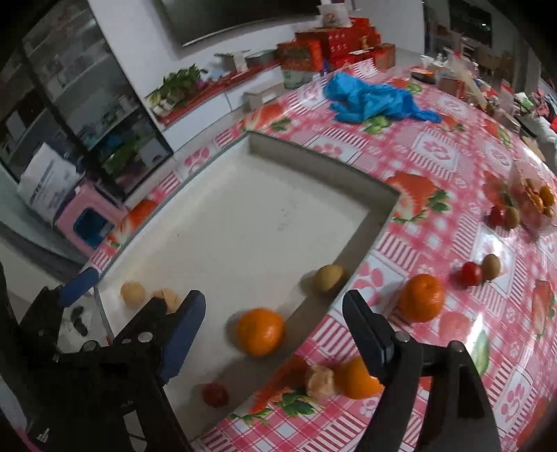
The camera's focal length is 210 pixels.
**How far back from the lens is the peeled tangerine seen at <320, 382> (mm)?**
About 118 mm.

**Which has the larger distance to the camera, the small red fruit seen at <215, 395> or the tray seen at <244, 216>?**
The tray.

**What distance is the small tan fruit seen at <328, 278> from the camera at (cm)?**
About 15.3 cm.

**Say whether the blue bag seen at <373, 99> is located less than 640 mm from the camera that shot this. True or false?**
True.

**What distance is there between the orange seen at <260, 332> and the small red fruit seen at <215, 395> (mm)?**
About 68 mm.

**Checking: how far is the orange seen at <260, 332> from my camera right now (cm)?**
About 13.6 cm.

